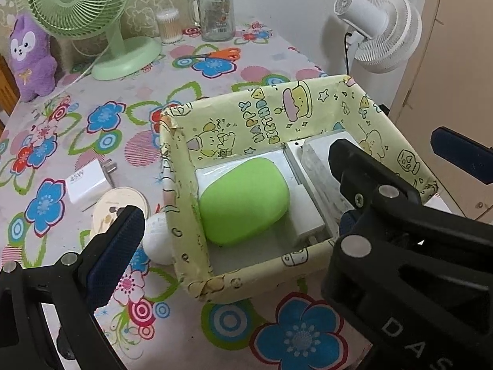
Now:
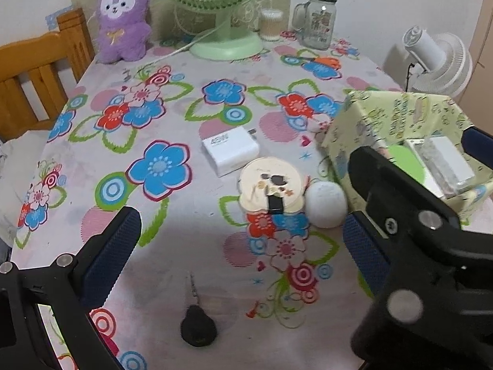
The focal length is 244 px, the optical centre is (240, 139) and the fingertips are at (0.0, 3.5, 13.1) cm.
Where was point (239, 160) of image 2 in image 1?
[92, 195]
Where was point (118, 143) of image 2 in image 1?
[22, 185]
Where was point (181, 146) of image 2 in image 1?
[61, 183]
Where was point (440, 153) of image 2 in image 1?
[321, 161]
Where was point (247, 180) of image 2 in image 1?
[97, 215]
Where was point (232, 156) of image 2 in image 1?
[85, 192]
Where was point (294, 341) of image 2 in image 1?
out of view
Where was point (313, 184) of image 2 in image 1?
[151, 216]
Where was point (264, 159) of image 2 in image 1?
[115, 190]
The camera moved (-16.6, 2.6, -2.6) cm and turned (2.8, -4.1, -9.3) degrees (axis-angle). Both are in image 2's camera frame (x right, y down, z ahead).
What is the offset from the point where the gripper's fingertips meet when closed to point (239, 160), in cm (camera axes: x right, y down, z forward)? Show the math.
Match in image 1: (92, 195)
Lens distortion: too large to triangulate
Depth ≈ 28.1 cm
Right of the camera = (x - centre x) * depth / focal length = (239 - 240) * 28.1 / 244 = -0.1 cm
Down from the camera = (y - centre y) * depth / focal length = (160 - 139) * 28.1 / 244 = 2.4 cm
From the fingertips = (right, down, depth) - fingertips = (-0.1, 2.4, 28.1) - (0.0, 3.5, 13.1) = (-0.1, -1.1, 15.0) cm
Would the fingertips close on that exact spot? no
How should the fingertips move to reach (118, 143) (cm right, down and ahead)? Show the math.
Match in image 1: (22, 185)
Lens distortion: too large to triangulate
Depth ≈ 32.0 cm
Right of the camera ≈ -17.5 cm
Down from the camera ≈ 0.5 cm
From the fingertips = (right, down, depth) - fingertips = (-17.5, 0.5, 32.0) - (0.0, 3.5, 13.1) = (-17.5, -3.0, 18.9) cm
Would the fingertips close on that exact spot? no
